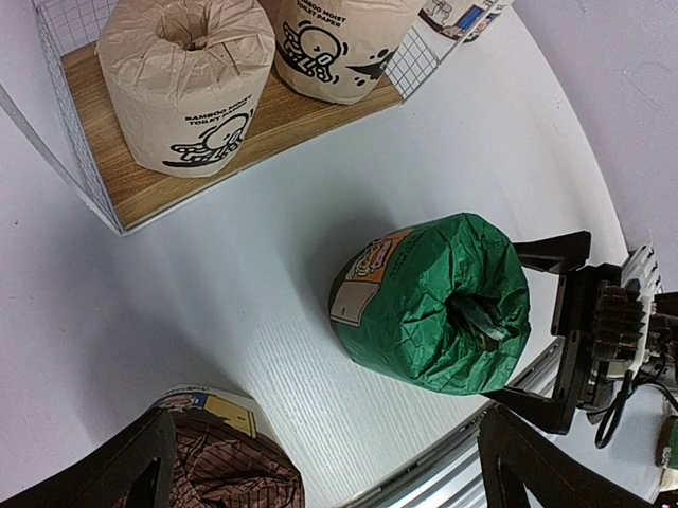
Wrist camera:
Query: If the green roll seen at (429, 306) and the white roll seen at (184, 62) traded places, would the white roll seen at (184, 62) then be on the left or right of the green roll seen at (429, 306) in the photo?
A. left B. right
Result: B
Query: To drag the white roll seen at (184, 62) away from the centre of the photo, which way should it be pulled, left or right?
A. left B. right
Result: A
